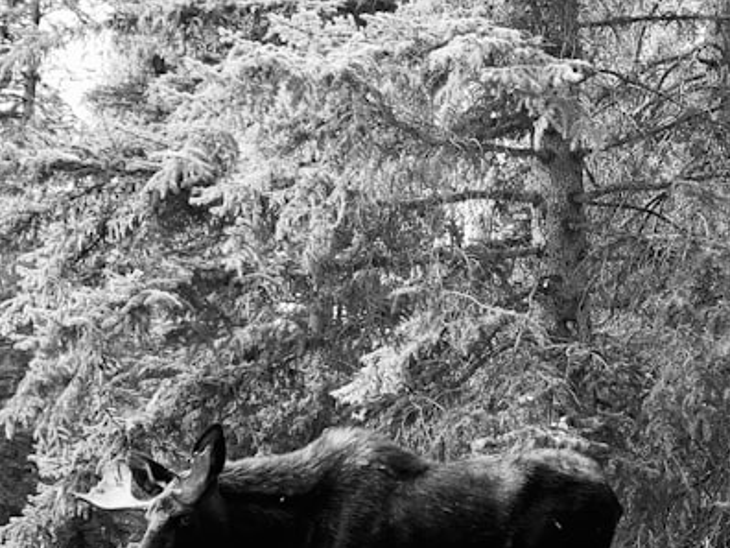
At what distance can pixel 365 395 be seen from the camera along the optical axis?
29.4ft

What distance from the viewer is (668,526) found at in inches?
379

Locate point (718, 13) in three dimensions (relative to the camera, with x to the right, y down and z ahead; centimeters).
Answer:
(268, -198, 1013)

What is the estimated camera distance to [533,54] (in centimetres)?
844

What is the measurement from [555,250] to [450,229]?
2.71 ft

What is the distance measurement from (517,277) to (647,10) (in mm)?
3276

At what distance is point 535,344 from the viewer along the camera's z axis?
9.41 metres

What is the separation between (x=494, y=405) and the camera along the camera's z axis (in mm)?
9168

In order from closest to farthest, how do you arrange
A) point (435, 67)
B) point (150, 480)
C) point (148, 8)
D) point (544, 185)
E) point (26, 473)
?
point (150, 480) → point (435, 67) → point (544, 185) → point (148, 8) → point (26, 473)

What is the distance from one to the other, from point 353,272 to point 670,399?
2556mm

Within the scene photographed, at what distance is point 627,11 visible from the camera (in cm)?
1204

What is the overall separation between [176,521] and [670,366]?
410cm

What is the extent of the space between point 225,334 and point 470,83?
144 inches

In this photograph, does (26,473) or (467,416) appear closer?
(467,416)

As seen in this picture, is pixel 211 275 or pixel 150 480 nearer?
pixel 150 480

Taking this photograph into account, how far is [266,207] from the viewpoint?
938cm

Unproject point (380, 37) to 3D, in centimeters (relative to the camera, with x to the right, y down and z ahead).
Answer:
(11, -143, 838)

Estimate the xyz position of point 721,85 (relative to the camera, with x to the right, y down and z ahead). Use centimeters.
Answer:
(285, -151, 1064)

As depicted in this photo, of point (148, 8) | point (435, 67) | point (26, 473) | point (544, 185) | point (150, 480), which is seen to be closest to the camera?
point (150, 480)

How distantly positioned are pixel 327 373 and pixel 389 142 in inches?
88.0

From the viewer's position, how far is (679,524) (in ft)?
31.5

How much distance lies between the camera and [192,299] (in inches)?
439

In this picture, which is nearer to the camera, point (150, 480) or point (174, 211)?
point (150, 480)
